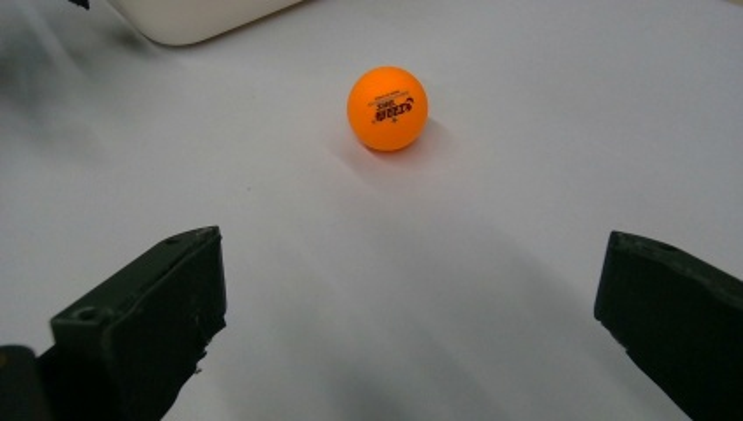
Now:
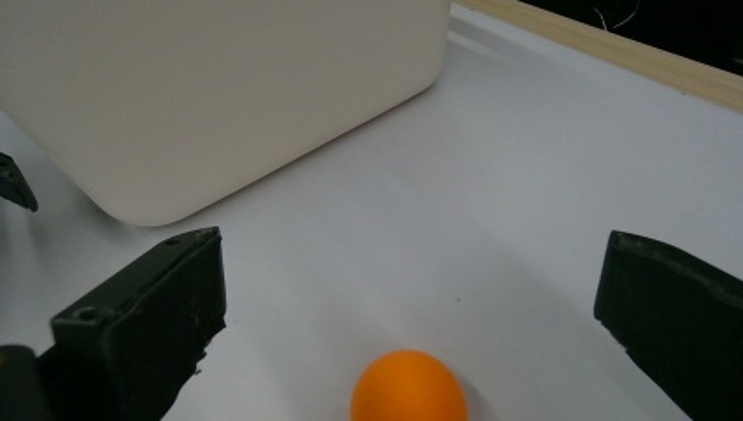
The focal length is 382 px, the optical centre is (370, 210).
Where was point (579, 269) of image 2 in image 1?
[513, 61]
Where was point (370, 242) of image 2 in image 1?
[355, 53]
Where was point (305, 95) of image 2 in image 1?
out of view
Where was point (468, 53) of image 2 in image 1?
out of view
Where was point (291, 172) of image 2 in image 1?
[287, 16]
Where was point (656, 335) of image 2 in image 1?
on the gripper
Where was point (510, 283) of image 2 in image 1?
[462, 70]
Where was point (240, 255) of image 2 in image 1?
[251, 63]
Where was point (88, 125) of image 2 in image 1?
out of view
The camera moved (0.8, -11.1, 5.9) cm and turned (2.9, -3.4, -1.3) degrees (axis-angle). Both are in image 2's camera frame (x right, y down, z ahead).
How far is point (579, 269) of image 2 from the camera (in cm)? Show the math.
In image 1: (513, 61)
Lens distortion: small
Without the rotation = (513, 61) rotated by (-2.9, 3.4, 1.3) degrees = (540, 83)
Shift in y = 83 - 269 = -186 px
Pixels from centre = 83 - 210 = -127 px
Depth = (focal length * move down - pixels from centre * move ahead) / shift = (382 * (-11.1) - (-127) * 5.9) / (-186) = (-4240.2 - (-749.3)) / (-186) = -3490.9 / (-186) = 18.8 cm
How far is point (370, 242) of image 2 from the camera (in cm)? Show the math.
In image 1: (355, 53)
Lens distortion: small
Without the rotation = (355, 53) rotated by (-2.9, 3.4, 1.3) degrees = (381, 75)
Shift in y = 75 - 242 = -167 px
Pixels from centre = 75 - 210 = -135 px
Depth = (focal length * move down - pixels from centre * move ahead) / shift = (382 * (-11.1) - (-135) * 5.9) / (-167) = (-4240.2 - (-796.5)) / (-167) = -3443.7 / (-167) = 20.6 cm
